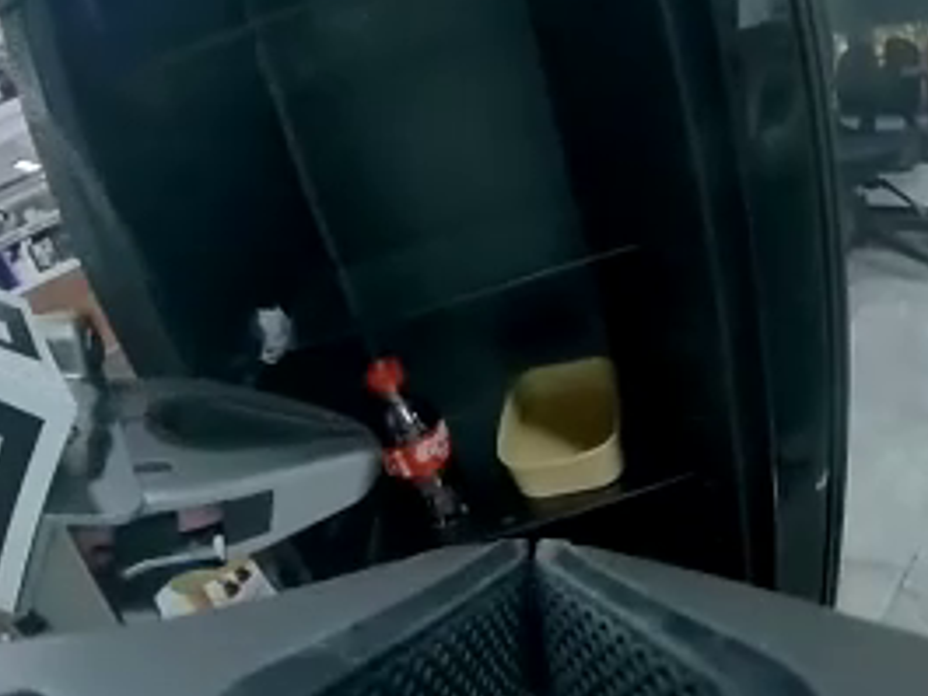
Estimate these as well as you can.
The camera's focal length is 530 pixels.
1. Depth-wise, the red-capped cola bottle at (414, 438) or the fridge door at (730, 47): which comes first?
That's the fridge door.
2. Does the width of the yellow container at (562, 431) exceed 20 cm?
Nope
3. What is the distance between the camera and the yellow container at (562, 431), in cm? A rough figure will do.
It's about 51 cm away.
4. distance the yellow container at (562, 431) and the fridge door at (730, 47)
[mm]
Close to 388 mm.
